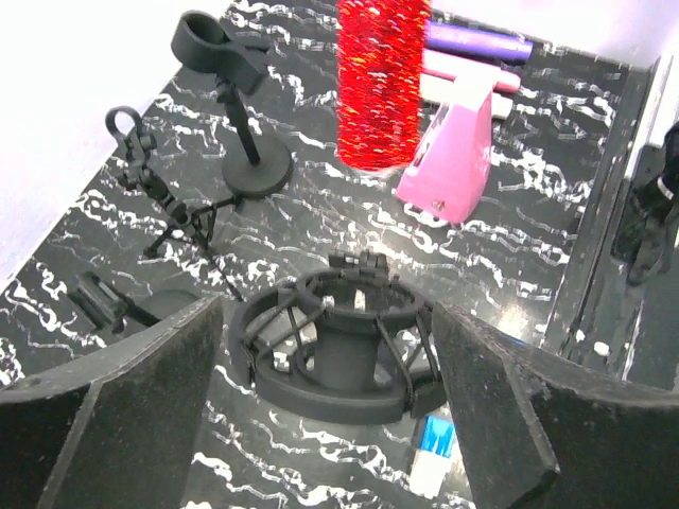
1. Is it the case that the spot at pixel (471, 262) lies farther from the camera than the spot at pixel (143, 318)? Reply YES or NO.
YES.
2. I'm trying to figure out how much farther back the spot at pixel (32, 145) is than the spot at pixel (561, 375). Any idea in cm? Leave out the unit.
48.0
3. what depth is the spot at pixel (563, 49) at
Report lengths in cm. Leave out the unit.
69.9
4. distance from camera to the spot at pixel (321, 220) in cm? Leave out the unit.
60.8
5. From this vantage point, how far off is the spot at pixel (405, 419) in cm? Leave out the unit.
50.3
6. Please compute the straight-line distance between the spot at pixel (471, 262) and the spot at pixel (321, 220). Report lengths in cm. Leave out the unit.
21.9
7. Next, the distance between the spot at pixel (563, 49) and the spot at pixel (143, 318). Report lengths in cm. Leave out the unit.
77.9
